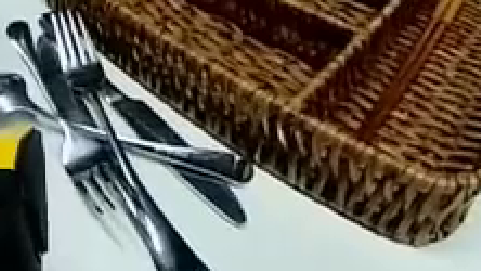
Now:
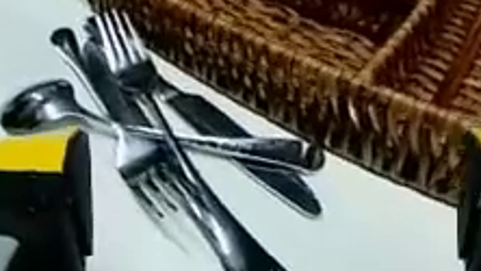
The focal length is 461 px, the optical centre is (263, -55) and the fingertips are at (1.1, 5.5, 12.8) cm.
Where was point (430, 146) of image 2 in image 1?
[348, 173]
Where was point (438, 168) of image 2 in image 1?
[356, 192]
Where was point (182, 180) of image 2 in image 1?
[122, 180]
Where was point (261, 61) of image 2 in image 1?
[202, 76]
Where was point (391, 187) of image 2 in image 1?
[311, 205]
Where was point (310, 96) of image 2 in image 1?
[245, 114]
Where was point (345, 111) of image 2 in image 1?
[274, 133]
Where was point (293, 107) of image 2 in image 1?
[228, 121]
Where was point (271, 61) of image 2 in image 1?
[211, 78]
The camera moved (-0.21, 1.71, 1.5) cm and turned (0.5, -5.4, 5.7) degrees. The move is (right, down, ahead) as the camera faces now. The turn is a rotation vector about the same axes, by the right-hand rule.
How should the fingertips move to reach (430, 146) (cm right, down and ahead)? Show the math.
Match in image 1: (348, 173)
Lens distortion: noticeable, but triangulation still works here
Corrected for the turn = (348, 173) rotated by (-0.5, 5.4, -5.7) degrees = (418, 172)
Parallax in y = 172 - 146 = 26 px
Pixels from centre = 172 - (-55) = 227 px
Depth = (focal length * move down - pixels from centre * move ahead) / parallax = (461 * 1.71 - 227 * 1.5) / 26 = (788.31 - 340.5) / 26 = 447.81 / 26 = 17.2 cm
Right of the camera: about 7.0 cm
Down from the camera: about 8.5 cm
From the fingertips = (right, down, depth) - fingertips = (7.0, 8.5, 17.2) - (1.1, 5.5, 12.8) = (5.9, 3.0, 4.4) cm
Between the fingers? no
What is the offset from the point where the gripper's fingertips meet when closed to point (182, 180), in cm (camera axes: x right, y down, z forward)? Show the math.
Match in image 1: (122, 180)
Lens distortion: too large to triangulate
Depth: about 19.9 cm
Right of the camera: about -3.9 cm
Down from the camera: about 11.4 cm
From the fingertips = (right, down, depth) - fingertips = (-3.9, 11.4, 19.9) - (1.1, 5.5, 12.8) = (-5.0, 5.9, 7.1) cm
Between the fingers? no
